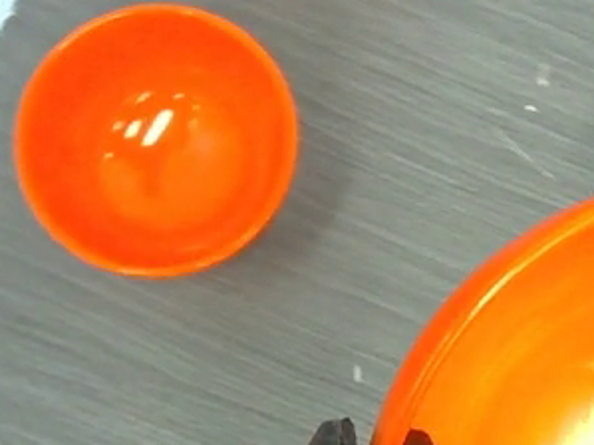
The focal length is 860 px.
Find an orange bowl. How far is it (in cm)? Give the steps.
Position in the image: (157, 108)
Opposite edges: (14, 140), (295, 140)
Size in pixels = 295 - 14 = 281 px
Actual size ≈ 11.0 cm
Distance = focal length × actual size / size in pixels = 860 × 11.0 / 281 = 33.7 cm
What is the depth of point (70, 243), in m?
0.337
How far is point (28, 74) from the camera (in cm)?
40.0
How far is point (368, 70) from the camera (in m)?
0.404
